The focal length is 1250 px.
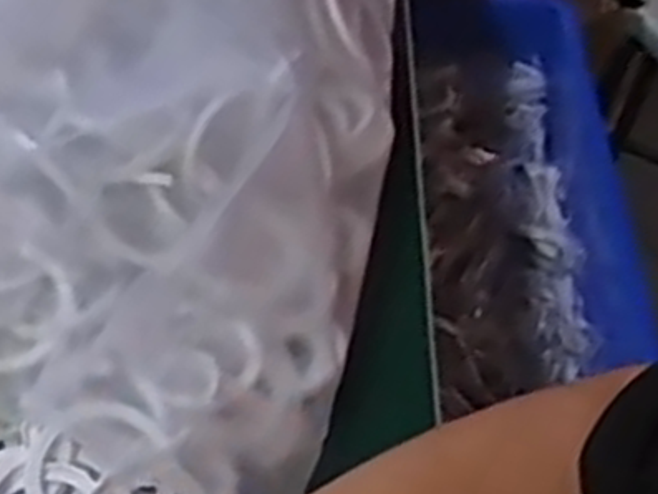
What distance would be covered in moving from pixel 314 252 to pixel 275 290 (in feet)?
0.09

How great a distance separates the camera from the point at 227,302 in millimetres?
489

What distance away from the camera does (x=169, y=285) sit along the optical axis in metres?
0.48

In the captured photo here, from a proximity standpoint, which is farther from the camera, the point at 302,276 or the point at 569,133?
the point at 569,133

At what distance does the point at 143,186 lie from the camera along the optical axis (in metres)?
0.49

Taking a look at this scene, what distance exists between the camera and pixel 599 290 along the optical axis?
956 millimetres

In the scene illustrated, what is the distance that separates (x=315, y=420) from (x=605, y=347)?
0.48m

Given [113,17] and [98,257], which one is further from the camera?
[113,17]

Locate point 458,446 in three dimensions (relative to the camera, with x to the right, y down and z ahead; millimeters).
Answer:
(44, 67, 417)

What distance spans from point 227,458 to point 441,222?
1.937 ft

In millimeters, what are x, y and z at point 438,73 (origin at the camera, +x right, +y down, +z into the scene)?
(93, -146, 1061)

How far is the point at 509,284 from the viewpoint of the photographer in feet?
3.14

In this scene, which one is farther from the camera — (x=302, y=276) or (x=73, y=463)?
(x=302, y=276)

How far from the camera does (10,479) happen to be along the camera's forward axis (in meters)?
0.45

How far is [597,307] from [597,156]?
154 mm

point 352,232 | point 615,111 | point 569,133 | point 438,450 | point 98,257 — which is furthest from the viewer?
point 615,111

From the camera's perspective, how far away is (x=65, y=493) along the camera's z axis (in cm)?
44.0

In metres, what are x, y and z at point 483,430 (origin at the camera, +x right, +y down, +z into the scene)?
(0.053, 0.063, 0.425)

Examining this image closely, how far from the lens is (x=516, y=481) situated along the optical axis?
0.41 m

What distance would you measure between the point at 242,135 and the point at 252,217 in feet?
0.11

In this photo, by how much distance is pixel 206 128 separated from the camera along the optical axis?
0.49m

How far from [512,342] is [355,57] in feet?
1.26

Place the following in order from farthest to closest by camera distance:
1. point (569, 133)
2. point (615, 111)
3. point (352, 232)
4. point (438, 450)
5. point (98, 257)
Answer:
point (615, 111)
point (569, 133)
point (352, 232)
point (98, 257)
point (438, 450)
